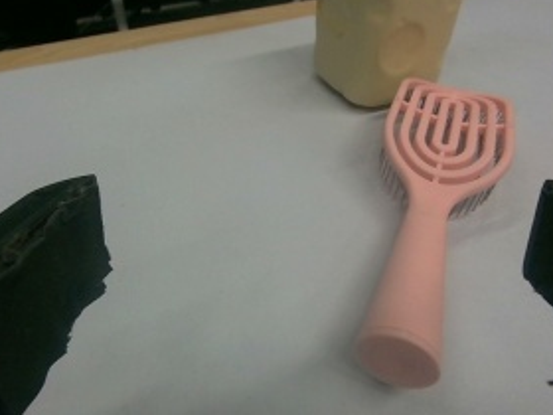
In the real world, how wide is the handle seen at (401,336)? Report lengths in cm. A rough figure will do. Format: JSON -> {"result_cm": 3}
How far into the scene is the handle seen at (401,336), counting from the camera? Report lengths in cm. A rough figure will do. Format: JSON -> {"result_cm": 15}
